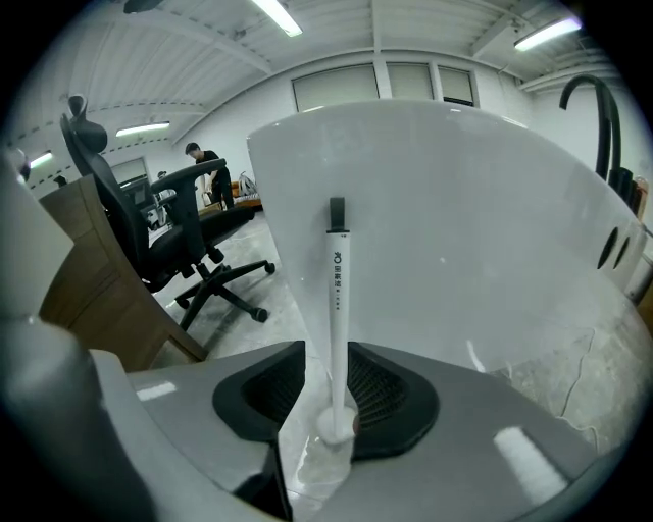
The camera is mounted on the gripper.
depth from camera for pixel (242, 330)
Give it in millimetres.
Approximately 574 mm.
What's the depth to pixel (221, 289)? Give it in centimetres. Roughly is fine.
Approximately 63 cm.
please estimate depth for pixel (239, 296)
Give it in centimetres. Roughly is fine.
Approximately 77 cm.
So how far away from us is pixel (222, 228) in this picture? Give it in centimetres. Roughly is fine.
Approximately 47 cm.
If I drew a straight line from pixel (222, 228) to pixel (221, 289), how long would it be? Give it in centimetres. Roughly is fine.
Approximately 32 cm.
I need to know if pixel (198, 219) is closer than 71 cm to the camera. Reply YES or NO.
YES.
